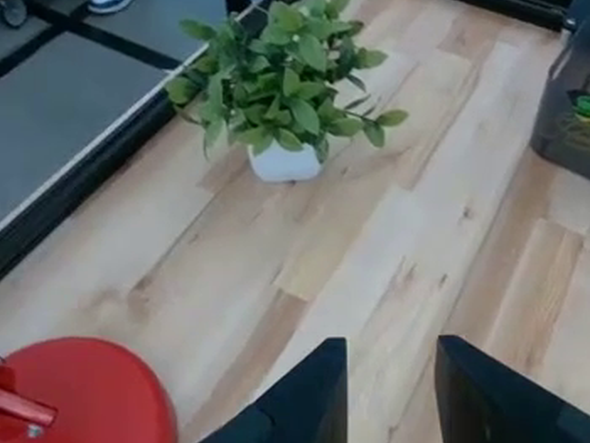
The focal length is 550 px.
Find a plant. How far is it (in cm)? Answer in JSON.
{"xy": [270, 74], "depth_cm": 38.9}
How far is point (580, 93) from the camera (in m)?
0.59
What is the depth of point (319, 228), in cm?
47.4
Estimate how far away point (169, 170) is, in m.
0.50
